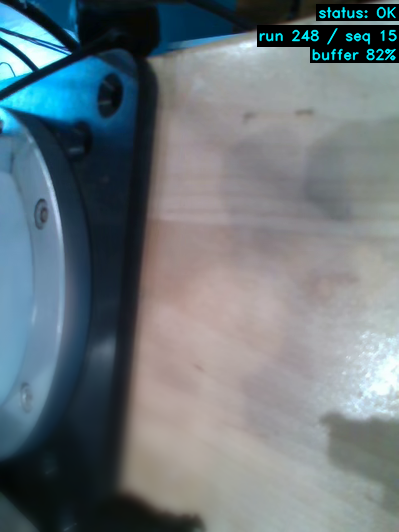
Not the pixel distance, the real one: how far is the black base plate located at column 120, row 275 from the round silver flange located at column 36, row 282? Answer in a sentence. In the real scene, the black base plate located at column 120, row 275 and the round silver flange located at column 36, row 282 are separated by 2.5 cm, point to point.
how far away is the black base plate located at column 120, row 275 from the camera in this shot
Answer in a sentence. Looking through the camera, the black base plate located at column 120, row 275 is about 13.6 cm away.
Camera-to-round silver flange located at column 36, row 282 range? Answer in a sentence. The round silver flange located at column 36, row 282 appears at a camera distance of 14.3 cm.
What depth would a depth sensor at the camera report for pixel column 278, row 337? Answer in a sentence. Relative to the camera, pixel column 278, row 337 sits at a depth of 10.7 cm.
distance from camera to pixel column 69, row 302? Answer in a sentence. The distance between the lens and pixel column 69, row 302 is 13.5 cm.
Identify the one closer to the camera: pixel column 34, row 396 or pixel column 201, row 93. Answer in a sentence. Between pixel column 34, row 396 and pixel column 201, row 93, the lens is nearest to pixel column 201, row 93.
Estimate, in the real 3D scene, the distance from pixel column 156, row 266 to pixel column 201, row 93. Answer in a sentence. The 3D distance between pixel column 156, row 266 and pixel column 201, row 93 comes to 4.5 cm.
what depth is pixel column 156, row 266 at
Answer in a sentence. The distance between the lens and pixel column 156, row 266 is 13.4 cm.
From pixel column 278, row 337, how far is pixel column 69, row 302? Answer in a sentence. The real-world distance between pixel column 278, row 337 and pixel column 69, row 302 is approximately 5.9 cm.
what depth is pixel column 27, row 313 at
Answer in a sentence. The distance between the lens and pixel column 27, row 313 is 14.3 cm.
